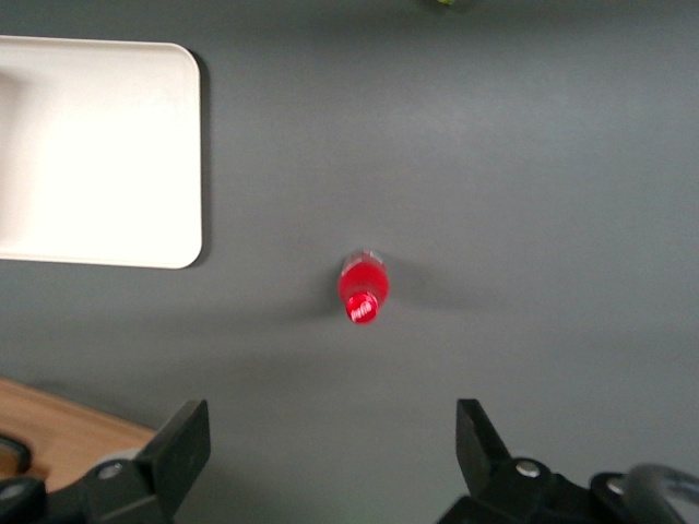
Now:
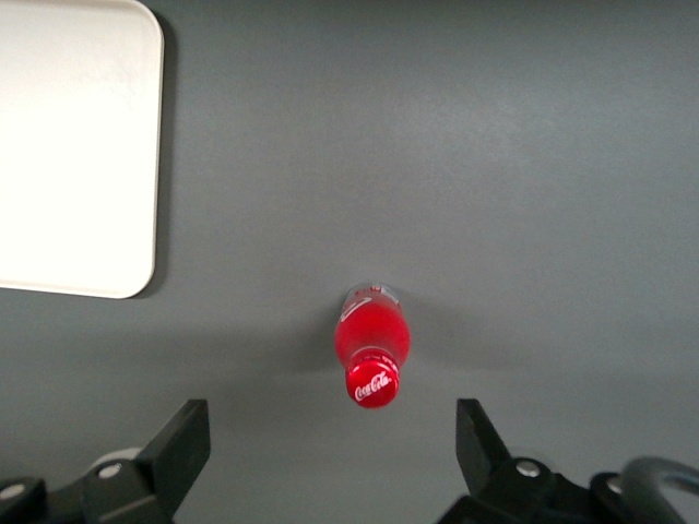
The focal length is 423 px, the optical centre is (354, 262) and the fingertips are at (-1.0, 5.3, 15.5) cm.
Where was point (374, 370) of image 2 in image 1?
[362, 300]
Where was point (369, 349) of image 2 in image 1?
[358, 291]
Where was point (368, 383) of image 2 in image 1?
[358, 308]
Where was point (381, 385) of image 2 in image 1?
[367, 310]
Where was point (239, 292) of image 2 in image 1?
[264, 259]
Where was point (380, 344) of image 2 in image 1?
[365, 288]
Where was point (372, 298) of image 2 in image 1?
[363, 259]
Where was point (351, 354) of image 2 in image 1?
[347, 295]
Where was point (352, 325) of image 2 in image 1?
[348, 276]
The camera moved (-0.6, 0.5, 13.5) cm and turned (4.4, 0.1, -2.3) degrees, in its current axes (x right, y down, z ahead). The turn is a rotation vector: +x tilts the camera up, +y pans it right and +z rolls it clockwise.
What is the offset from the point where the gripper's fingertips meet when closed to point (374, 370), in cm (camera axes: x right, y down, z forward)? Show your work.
Match in image 1: (362, 300)
Lens distortion: small
Without the rotation = (362, 300) rotated by (-4.4, -0.1, 2.3) degrees = (359, 333)
Parallax in y = 333 - 370 = -37 px
Pixels from centre = 333 - 262 = 71 px
Depth = (focal length × move down - pixels from centre × move ahead) / parallax = (423 × 0.5 - 71 × 13.5) / (-37) = (211.5 - 958.5) / (-37) = -747 / (-37) = 20.2 cm
Right of the camera = (x - centre x) × depth / focal length = (374 - 354) × 20.2 / 423 = 1.0 cm
Down from the camera = (y - centre y) × depth / focal length = (370 - 262) × 20.2 / 423 = 5.2 cm
From the fingertips = (right, down, depth) - fingertips = (1.0, 5.2, 20.2) - (-1.0, 5.3, 15.5) = (2.0, -0.1, 4.7) cm
Would closing now pinch that exact spot? no
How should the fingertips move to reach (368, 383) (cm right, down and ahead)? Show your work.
Match in image 1: (358, 308)
Lens distortion: small
Without the rotation = (358, 308) rotated by (-4.4, -0.1, 2.3) degrees = (355, 341)
Parallax in y = 341 - 383 = -42 px
Pixels from centre = 341 - 262 = 79 px
Depth = (focal length × move down - pixels from centre × move ahead) / parallax = (423 × 0.5 - 79 × 13.5) / (-42) = (211.5 - 1066.5) / (-42) = -855 / (-42) = 20.4 cm
Right of the camera = (x - centre x) × depth / focal length = (368 - 354) × 20.4 / 423 = 0.7 cm
Down from the camera = (y - centre y) × depth / focal length = (383 - 262) × 20.4 / 423 = 5.8 cm
From the fingertips = (right, down, depth) - fingertips = (0.7, 5.8, 20.4) - (-1.0, 5.3, 15.5) = (1.7, 0.5, 4.9) cm
Would closing now pinch that exact spot? no
